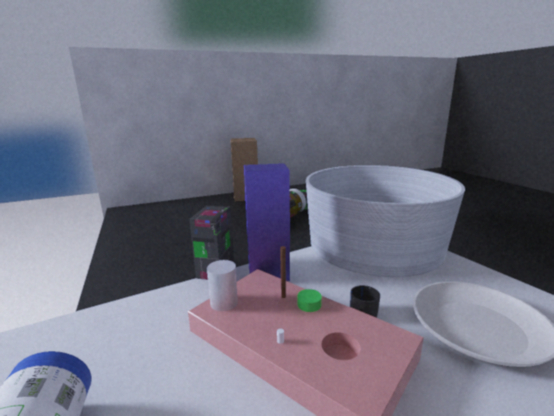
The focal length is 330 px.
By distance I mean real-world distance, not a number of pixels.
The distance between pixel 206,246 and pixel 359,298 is 8.0 inches.
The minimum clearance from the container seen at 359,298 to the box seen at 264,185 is 3.6 inches.
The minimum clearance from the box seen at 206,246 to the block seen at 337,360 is 1.9 inches.
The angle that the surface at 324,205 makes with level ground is 85 degrees.
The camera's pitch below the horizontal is 19 degrees.
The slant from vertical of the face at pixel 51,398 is 48 degrees.
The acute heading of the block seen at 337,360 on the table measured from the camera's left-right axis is 39 degrees.
